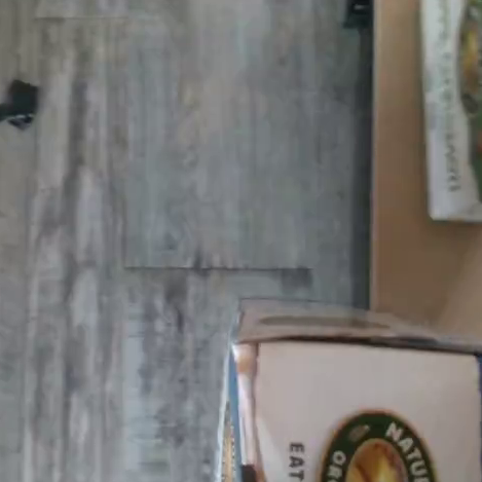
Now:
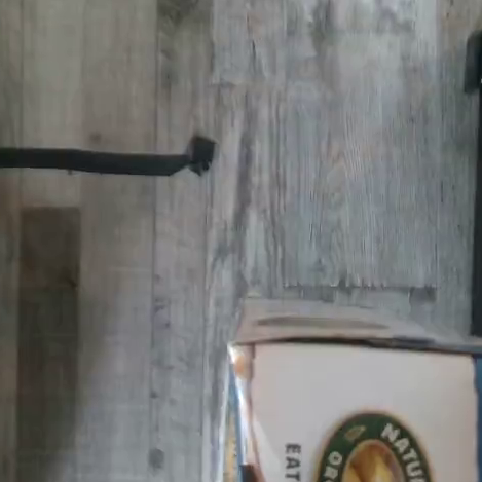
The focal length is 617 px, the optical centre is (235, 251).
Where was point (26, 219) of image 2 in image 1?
out of view
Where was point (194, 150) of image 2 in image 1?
[15, 98]
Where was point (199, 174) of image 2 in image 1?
[21, 128]
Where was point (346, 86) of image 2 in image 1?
[202, 20]
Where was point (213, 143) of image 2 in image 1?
[38, 89]
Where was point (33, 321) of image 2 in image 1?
out of view
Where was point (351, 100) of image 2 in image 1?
[208, 36]
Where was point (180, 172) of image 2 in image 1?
out of view
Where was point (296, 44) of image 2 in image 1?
out of view
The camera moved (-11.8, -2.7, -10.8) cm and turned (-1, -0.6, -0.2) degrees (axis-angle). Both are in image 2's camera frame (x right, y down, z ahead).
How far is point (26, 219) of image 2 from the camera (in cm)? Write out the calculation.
Same point in image 1: out of view, so can't triangulate
Depth ~ 56.8 cm
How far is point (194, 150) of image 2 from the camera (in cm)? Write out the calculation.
Same point in image 1: (15, 98)
Lens distortion: small
Corrected for the turn = (15, 98) rotated by (1, 0.6, 0.2) degrees = (22, 86)
Shift in x = 22 - 194 = -172 px
Pixels from centre = 22 - 235 = -213 px
Depth = (focal length * move right - pixels from centre * move ahead) / shift = (617 * (-11.8) - (-213) * (-10.8)) / (-172) = (-7280.6 - 2300.4) / (-172) = -9581 / (-172) = 55.7 cm
